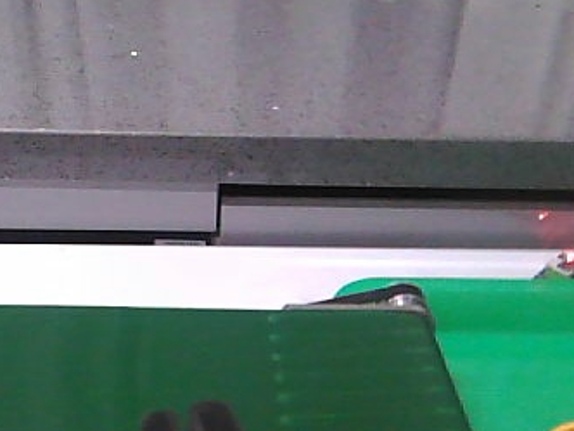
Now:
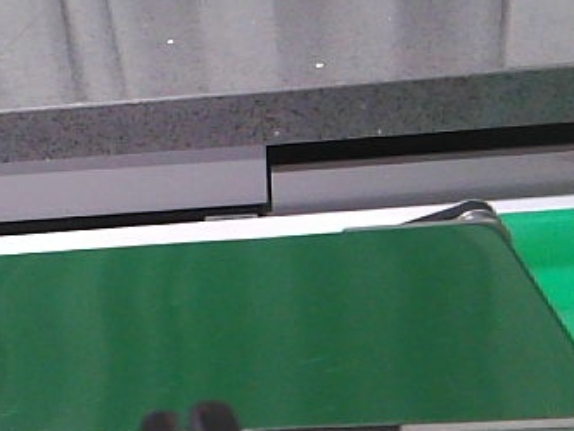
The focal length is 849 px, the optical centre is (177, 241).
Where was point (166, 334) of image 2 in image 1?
[119, 415]
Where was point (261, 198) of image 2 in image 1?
[210, 227]
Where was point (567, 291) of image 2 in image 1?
[480, 360]
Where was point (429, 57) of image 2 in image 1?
[380, 110]
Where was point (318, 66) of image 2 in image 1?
[275, 109]
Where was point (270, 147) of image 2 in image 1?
[223, 185]
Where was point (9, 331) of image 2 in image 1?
out of view
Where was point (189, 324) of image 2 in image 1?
[140, 405]
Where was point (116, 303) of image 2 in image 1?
[73, 373]
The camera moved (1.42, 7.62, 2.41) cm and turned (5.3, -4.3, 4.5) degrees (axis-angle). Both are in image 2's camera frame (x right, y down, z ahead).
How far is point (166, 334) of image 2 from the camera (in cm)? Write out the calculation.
Match in image 1: (119, 415)
Lens distortion: small
Without the rotation = (119, 415) rotated by (-5.3, 4.3, -4.5) degrees = (199, 500)
Parallax in y = 500 - 334 = 166 px
Pixels from centre = 500 - 241 = 259 px
Depth = (focal length * move down - pixels from centre * move ahead) / parallax = (849 * 7.62 - 259 * 2.41) / 166 = (6469.38 - 624.19) / 166 = 5845.19 / 166 = 35.2 cm
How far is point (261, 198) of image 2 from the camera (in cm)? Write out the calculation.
Match in image 1: (210, 227)
Lens distortion: small
Without the rotation = (210, 227) rotated by (-5.3, 4.3, -4.5) degrees = (276, 301)
Parallax in y = 301 - 198 = 103 px
Pixels from centre = 301 - 241 = 60 px
Depth = (focal length * move down - pixels from centre * move ahead) / parallax = (849 * 7.62 - 60 * 2.41) / 103 = (6469.38 - 144.6) / 103 = 6324.78 / 103 = 61.4 cm
